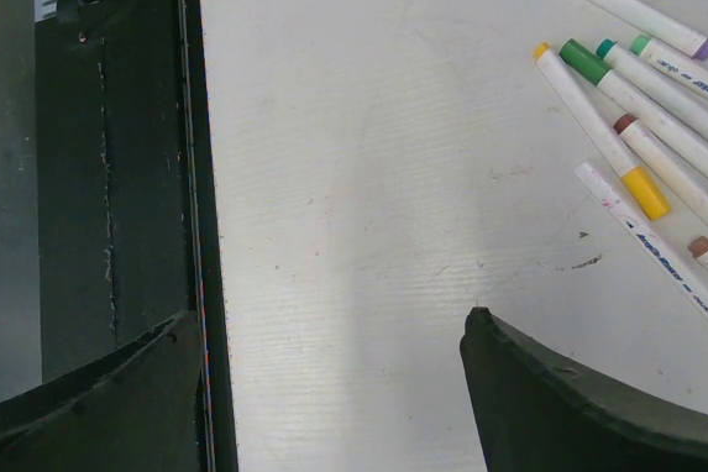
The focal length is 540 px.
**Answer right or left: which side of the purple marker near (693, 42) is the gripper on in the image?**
left

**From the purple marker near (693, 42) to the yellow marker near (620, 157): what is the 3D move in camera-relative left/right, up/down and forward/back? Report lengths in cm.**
4 to the left, then 6 down, then 1 forward

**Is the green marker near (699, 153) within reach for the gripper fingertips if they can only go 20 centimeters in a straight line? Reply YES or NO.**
NO

